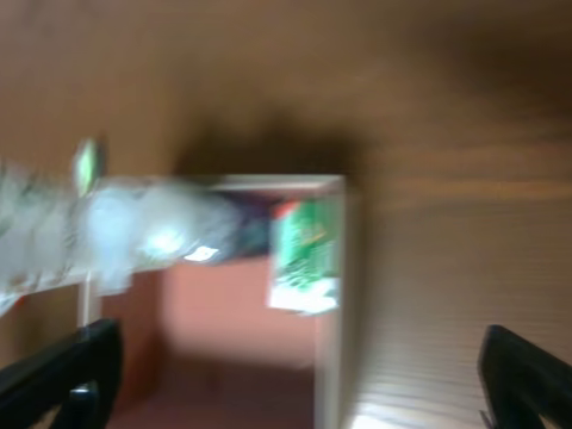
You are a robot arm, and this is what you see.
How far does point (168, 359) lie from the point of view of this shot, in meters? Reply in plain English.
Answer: The z-distance from the camera to point (168, 359) is 0.371 m.
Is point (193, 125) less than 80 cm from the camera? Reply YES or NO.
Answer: YES
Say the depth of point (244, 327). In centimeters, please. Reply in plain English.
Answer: Point (244, 327) has a depth from the camera of 35.0 cm.
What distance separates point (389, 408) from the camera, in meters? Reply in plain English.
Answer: In camera coordinates, point (389, 408) has a depth of 0.308 m.
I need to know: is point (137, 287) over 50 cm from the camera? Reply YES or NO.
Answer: NO
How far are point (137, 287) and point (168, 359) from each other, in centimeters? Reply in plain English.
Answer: Going straight from point (137, 287) to point (168, 359) covers 7.6 cm.
